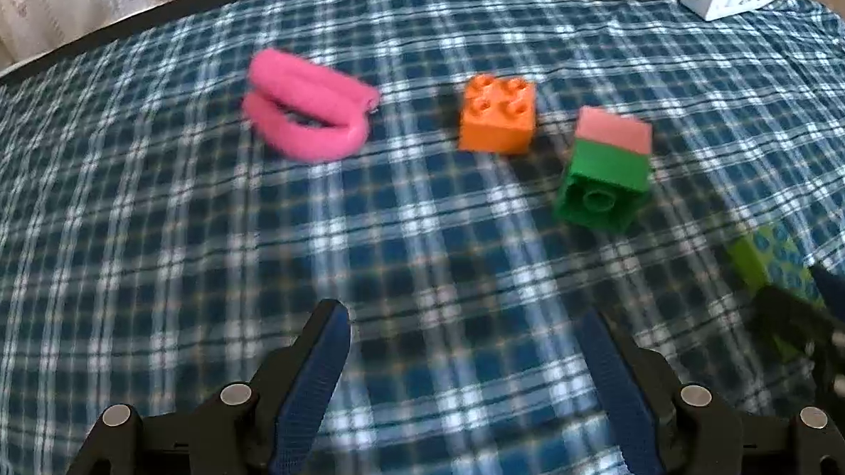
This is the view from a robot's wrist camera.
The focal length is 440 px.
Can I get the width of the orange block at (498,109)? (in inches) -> My estimate is 1.3 inches.
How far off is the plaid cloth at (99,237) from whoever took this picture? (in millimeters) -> Estimated at 160 millimeters.
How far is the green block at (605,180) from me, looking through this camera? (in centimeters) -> I'd estimate 15.6 centimeters.
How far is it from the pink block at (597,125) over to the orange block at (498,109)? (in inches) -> Estimated: 1.8 inches.
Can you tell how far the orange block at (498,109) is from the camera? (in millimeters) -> Roughly 191 millimeters.
